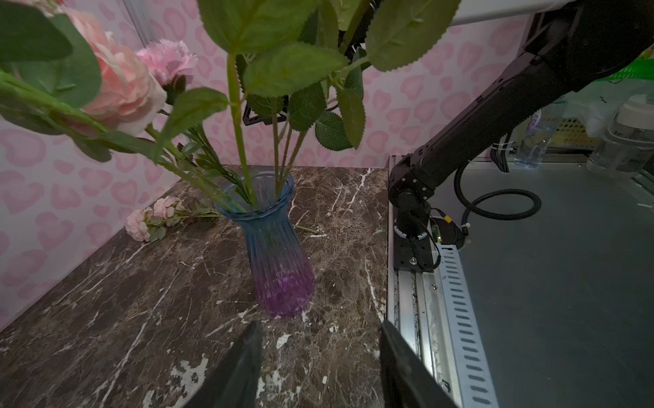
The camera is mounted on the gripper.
Which one is less far from the gripper tips: the vase at (x=280, y=265) or the stem at (x=232, y=77)?
Answer: the stem
